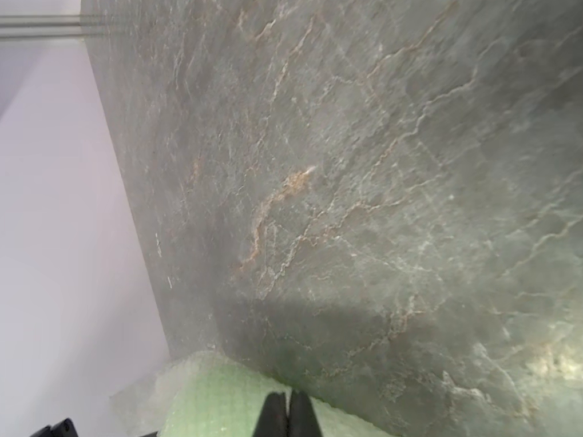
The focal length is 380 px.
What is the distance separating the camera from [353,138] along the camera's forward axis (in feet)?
0.591

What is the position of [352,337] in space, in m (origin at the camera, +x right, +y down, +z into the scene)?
(0.034, 0.062, 0.220)

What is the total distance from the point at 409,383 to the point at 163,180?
1.185 feet

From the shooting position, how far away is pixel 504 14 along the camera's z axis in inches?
4.53

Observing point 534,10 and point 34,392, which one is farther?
point 34,392

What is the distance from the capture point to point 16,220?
0.660m

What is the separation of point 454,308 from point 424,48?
9.5cm

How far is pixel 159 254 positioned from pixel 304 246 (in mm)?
394

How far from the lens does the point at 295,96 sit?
20.9 cm

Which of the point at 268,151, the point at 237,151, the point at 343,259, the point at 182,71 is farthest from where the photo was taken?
the point at 182,71

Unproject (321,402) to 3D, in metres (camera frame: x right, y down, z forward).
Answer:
(0.020, 0.113, 0.262)

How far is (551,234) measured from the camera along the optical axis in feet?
0.398

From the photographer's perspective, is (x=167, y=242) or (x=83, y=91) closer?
(x=167, y=242)

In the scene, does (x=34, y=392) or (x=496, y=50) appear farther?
(x=34, y=392)

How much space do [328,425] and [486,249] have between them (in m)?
0.131

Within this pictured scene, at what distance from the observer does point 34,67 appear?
692 mm

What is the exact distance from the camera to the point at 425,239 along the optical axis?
0.527 ft

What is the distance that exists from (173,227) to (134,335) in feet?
1.206

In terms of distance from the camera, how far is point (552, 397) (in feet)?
0.442

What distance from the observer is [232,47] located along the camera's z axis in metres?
0.251

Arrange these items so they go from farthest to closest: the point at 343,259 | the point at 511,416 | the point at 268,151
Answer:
the point at 268,151 → the point at 343,259 → the point at 511,416

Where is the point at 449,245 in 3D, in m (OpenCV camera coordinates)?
(0.062, 0.009, 0.152)

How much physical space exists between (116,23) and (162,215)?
23.5cm
